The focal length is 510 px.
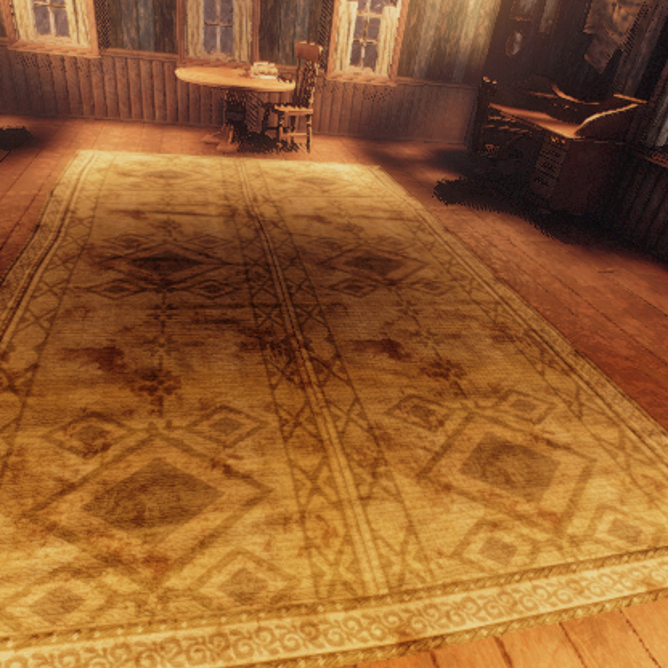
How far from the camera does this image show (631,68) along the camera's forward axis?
5322mm

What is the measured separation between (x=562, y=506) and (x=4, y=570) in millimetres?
2098

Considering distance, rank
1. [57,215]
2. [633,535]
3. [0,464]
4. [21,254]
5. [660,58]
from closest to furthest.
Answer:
[0,464]
[633,535]
[21,254]
[57,215]
[660,58]

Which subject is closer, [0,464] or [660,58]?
[0,464]

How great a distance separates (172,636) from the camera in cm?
152

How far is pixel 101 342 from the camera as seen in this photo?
2.66 m

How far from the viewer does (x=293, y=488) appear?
2047 mm

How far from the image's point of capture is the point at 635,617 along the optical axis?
72.4 inches

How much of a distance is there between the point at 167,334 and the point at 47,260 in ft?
4.02

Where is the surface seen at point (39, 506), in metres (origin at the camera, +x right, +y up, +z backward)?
(-1.08, -0.63, -1.82)

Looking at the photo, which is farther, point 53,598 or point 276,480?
point 276,480

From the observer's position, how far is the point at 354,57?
23.1 metres

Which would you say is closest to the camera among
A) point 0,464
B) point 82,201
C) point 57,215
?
point 0,464

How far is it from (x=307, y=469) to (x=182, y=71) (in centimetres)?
553

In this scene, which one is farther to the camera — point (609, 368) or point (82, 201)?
point (82, 201)

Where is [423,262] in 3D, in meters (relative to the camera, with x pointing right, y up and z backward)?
(0.69, 0.56, -4.07)

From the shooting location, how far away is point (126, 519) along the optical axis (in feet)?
6.00

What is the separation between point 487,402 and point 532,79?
5473 mm

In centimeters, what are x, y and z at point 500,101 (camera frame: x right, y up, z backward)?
(203, 285, -645)

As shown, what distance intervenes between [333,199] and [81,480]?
12.5 ft

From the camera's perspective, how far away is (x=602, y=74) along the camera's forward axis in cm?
567

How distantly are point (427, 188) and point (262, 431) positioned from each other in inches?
178

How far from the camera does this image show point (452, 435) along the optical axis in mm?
2445
